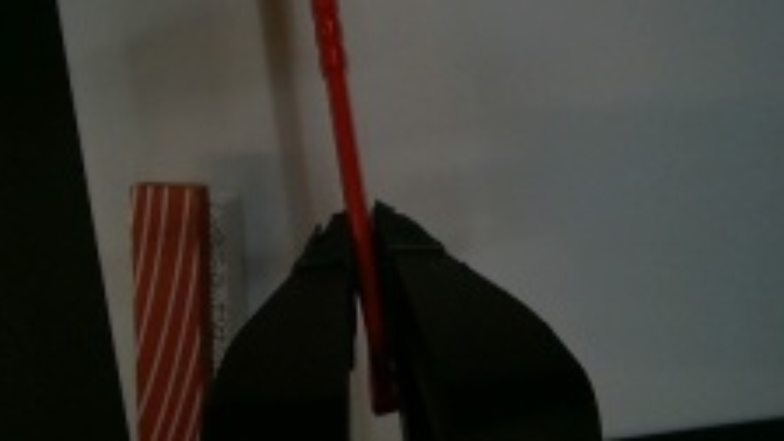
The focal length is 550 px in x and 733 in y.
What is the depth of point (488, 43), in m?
0.195
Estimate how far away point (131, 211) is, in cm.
18.5
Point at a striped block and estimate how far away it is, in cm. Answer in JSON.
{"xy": [169, 225], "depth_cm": 18.3}
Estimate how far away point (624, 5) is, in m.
0.189
